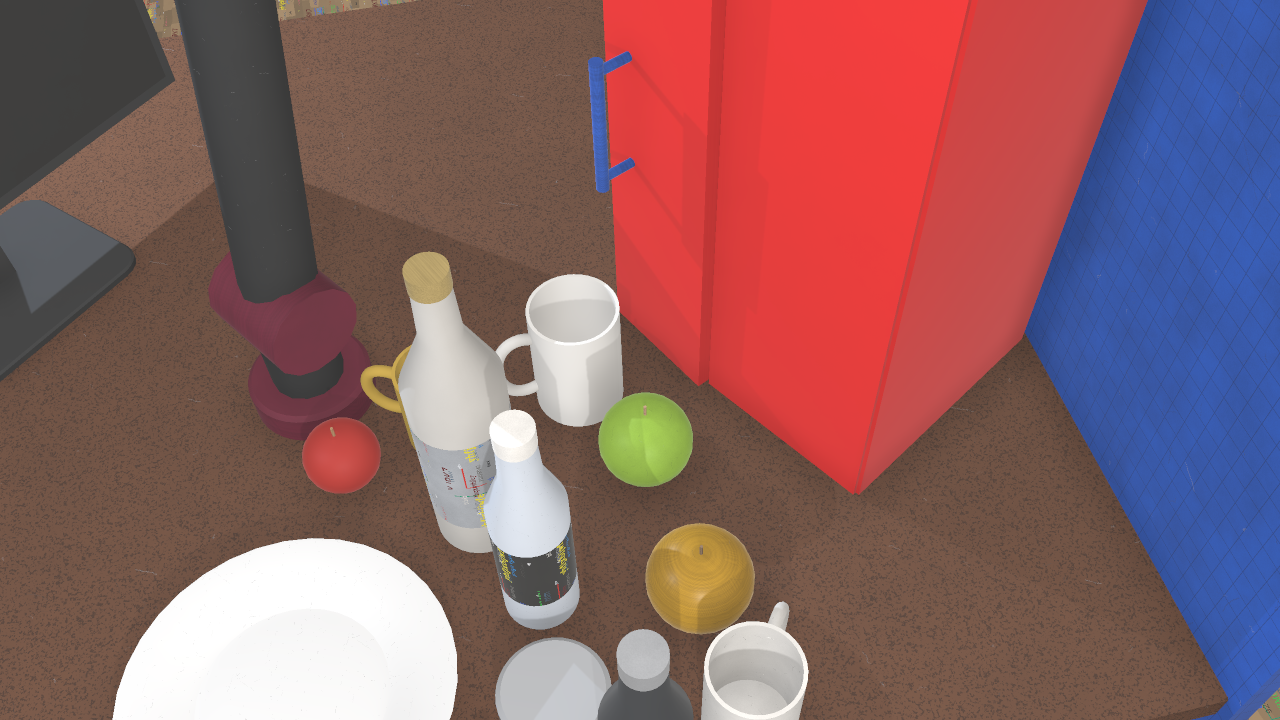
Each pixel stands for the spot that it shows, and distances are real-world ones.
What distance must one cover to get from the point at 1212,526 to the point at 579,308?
52.7cm

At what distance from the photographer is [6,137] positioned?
1.08 m

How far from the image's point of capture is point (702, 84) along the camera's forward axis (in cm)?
80.7

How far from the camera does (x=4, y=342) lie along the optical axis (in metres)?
1.10

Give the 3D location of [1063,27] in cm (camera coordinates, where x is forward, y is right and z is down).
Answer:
(72.5, 26.0, -20.4)

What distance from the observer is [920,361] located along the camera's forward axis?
2.974ft

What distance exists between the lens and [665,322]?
1053 millimetres

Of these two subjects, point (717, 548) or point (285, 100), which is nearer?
point (285, 100)

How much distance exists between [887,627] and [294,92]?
2.889 feet

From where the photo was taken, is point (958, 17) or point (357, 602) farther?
point (357, 602)

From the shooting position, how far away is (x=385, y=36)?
55.09 inches

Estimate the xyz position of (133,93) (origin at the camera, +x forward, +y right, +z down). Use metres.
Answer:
(1.179, -0.505, -0.266)

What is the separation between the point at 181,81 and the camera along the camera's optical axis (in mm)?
1354

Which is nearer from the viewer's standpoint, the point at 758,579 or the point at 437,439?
the point at 437,439

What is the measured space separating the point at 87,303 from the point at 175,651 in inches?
15.76

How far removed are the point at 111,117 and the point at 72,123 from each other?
1.75 inches

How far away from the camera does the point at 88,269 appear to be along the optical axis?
1160 mm
